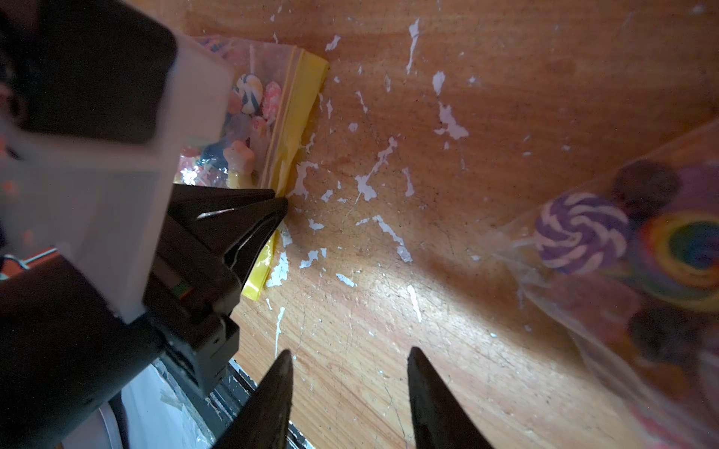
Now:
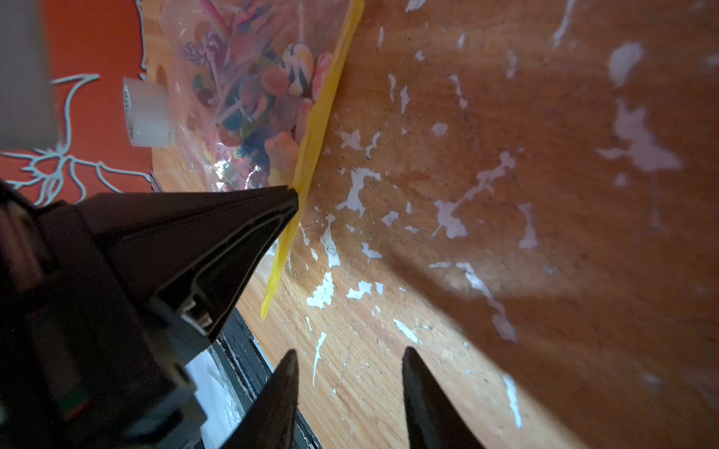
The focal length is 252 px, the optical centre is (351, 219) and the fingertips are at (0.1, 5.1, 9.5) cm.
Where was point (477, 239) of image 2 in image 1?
[382, 197]
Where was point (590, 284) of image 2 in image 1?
[442, 210]
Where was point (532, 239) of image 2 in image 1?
[411, 189]
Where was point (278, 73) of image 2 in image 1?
[233, 96]
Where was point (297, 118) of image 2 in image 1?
[251, 132]
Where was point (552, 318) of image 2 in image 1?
[427, 237]
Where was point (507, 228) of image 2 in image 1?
[398, 185]
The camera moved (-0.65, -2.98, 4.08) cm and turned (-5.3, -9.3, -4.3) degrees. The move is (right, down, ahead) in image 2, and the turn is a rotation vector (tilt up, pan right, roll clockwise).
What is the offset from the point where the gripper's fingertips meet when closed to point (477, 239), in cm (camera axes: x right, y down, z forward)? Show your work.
Same point in image 1: (382, 197)
Lens distortion: small
With the camera's turn undone = (382, 197) rotated by (5.3, 9.3, 4.3) degrees = (428, 176)
Parallax in y = 176 − 239 = -63 px
Pixels from centre = 176 − 219 = -43 px
Depth = (focal length × move down − pixels from centre × move ahead) / parallax = (252 × (-2.98) − (-43) × 4.08) / (-63) = (-750.96 − (-175.44)) / (-63) = -575.52 / (-63) = 9.1 cm
Right of the camera = (x − centre x) × depth / focal length = (477 − 351) × 9.1 / 252 = 4.5 cm
Down from the camera = (y − centre y) × depth / focal length = (239 − 219) × 9.1 / 252 = 0.7 cm
Offset = (right, down, depth) − fingertips = (4.5, 0.7, 9.1) − (0.1, 5.1, 9.5) = (4.4, -4.4, -0.4) cm
Between the fingers? no
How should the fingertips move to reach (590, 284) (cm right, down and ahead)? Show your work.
Same point in image 1: (442, 210)
Lens distortion: small
With the camera's turn undone = (442, 210) rotated by (5.3, 9.3, 4.3) degrees = (494, 194)
Parallax in x = 494 − 590 = -96 px
Pixels from centre = 494 − 351 = 143 px
Depth = (focal length × move right − pixels from centre × move ahead) / parallax = (252 × (-0.65) − 143 × 4.08) / (-96) = (-163.8 − 583.44) / (-96) = -747.24 / (-96) = 7.8 cm
Right of the camera = (x − centre x) × depth / focal length = (590 − 351) × 7.8 / 252 = 7.4 cm
Down from the camera = (y − centre y) × depth / focal length = (284 − 219) × 7.8 / 252 = 2.0 cm
Offset = (right, down, depth) − fingertips = (7.4, 2.0, 7.8) − (0.1, 5.1, 9.5) = (7.3, -3.1, -1.7) cm
Between the fingers? no
